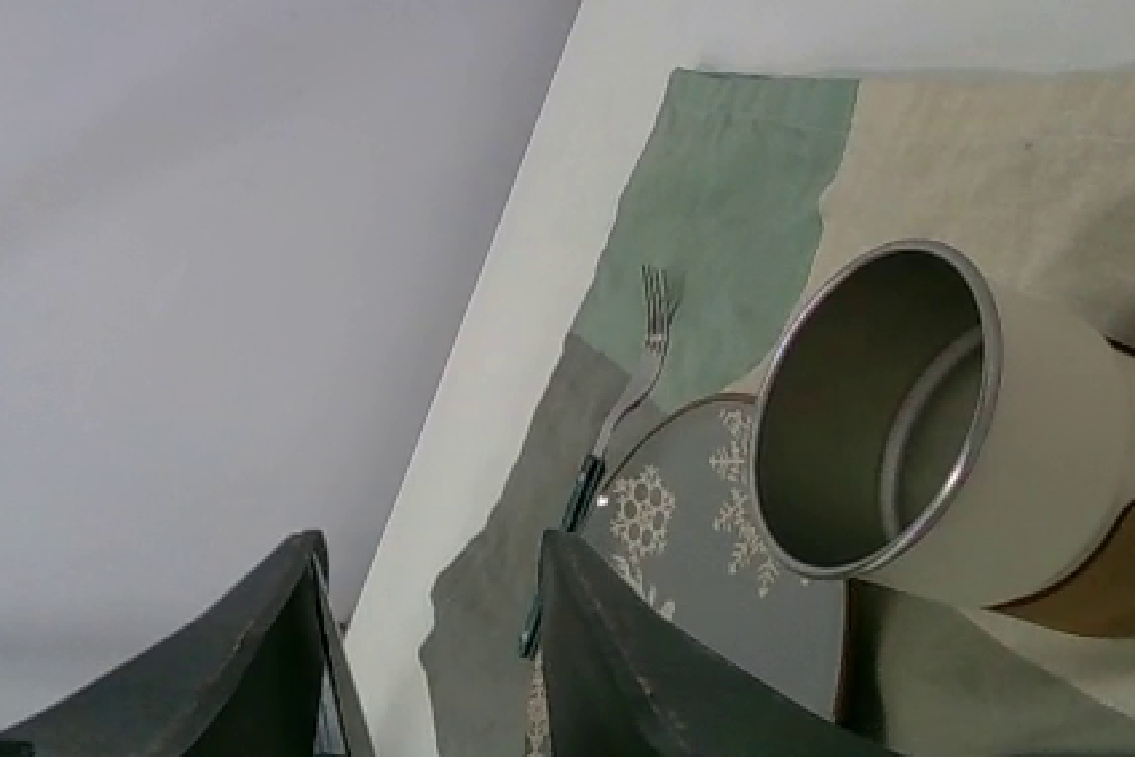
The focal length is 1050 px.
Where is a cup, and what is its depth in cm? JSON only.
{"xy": [951, 399], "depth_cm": 26.6}
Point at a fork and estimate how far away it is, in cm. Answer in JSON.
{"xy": [659, 300], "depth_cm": 52.8}
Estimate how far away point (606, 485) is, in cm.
48.2
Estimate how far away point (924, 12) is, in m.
0.39
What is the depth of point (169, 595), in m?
1.00
